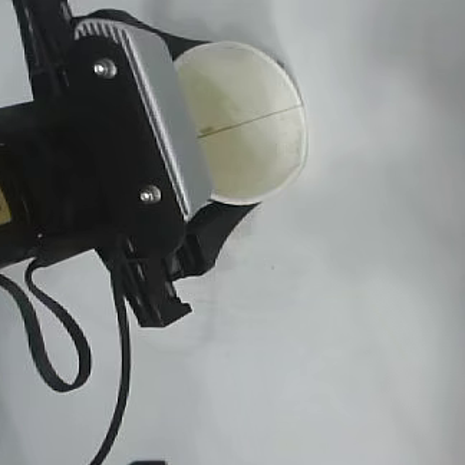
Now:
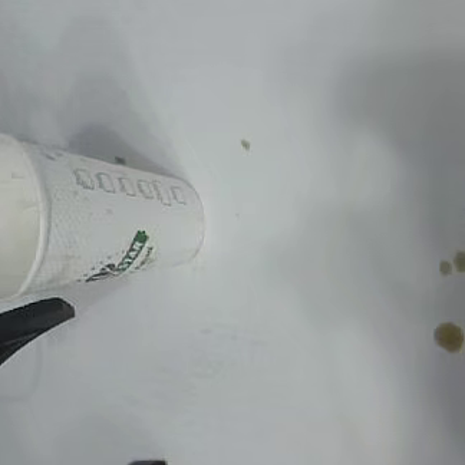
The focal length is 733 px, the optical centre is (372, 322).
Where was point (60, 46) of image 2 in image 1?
out of view
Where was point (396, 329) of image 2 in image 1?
[438, 254]
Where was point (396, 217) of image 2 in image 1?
[438, 137]
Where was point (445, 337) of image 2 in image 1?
out of view
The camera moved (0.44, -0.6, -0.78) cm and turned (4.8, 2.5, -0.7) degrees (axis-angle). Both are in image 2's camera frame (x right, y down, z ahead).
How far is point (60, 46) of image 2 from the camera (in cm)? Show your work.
Match in image 1: out of view, so can't triangulate
Depth by eye ≈ 51.9 cm
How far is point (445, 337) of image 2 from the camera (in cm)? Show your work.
Match in image 1: out of view, so can't triangulate
Depth by eye ≈ 36.4 cm
